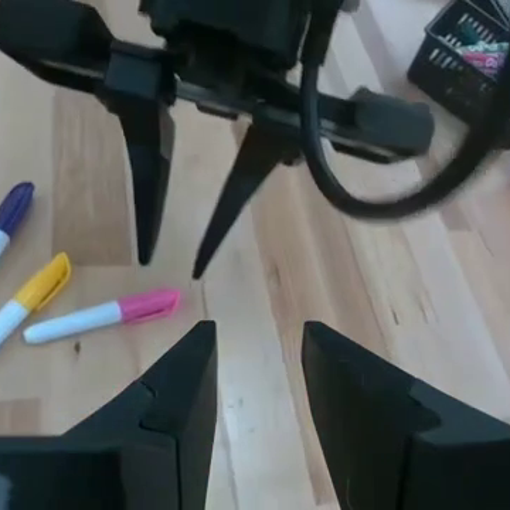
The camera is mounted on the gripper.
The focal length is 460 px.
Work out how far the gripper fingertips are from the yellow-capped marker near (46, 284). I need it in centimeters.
17.3 cm.

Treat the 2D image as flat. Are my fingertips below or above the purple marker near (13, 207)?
Below.

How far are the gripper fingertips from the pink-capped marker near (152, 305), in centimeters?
16.2 cm.

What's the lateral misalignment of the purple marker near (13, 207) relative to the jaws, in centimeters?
12.8 cm to the left.

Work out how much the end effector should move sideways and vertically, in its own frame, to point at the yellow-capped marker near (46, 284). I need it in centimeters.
10.3 cm to the left, 4.5 cm down.

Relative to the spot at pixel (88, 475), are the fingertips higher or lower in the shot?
Higher.

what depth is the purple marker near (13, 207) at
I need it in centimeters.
26.5 cm.

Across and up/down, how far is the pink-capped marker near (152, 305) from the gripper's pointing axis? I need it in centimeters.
4.7 cm to the left, 6.3 cm down.

